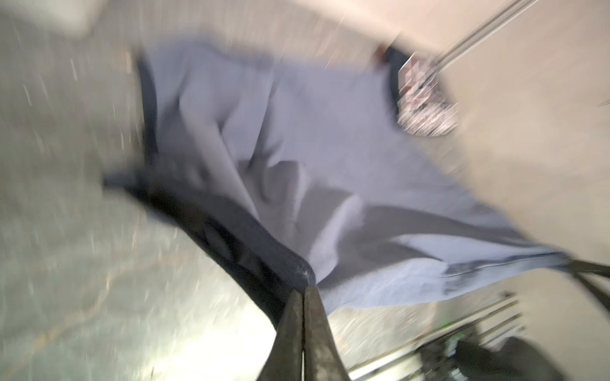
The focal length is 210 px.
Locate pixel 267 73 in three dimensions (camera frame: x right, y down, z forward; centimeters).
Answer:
(-6.9, -19.5, 40.2)

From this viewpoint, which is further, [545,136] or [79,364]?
[545,136]

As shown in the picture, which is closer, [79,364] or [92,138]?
[79,364]

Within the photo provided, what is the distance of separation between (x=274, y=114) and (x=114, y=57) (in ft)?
0.789

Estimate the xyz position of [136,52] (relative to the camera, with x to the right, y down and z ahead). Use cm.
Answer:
(-25.5, -18.6, 32.3)

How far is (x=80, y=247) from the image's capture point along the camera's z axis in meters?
0.240

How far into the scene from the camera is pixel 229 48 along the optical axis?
1.307ft

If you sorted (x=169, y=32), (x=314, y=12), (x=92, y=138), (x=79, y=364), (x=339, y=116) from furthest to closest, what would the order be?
(x=314, y=12)
(x=339, y=116)
(x=169, y=32)
(x=92, y=138)
(x=79, y=364)

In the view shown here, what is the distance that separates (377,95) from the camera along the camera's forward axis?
544 millimetres

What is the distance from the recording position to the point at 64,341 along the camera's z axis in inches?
8.55

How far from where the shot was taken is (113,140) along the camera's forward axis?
281mm

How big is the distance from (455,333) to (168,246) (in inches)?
22.95

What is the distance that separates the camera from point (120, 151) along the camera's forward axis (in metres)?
0.280

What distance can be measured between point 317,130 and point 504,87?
2.042 ft

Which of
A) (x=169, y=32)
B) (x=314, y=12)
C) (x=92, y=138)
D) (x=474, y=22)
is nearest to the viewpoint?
(x=92, y=138)

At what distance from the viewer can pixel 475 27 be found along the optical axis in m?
0.659

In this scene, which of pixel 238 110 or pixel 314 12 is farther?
pixel 314 12

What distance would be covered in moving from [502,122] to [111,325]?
3.116ft

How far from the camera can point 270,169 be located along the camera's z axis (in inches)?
13.56

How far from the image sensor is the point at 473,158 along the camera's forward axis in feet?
2.281

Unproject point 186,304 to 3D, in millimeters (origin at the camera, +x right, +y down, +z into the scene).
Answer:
(-149, 143, 270)

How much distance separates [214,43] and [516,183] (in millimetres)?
831

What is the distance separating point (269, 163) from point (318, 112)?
6.47 inches
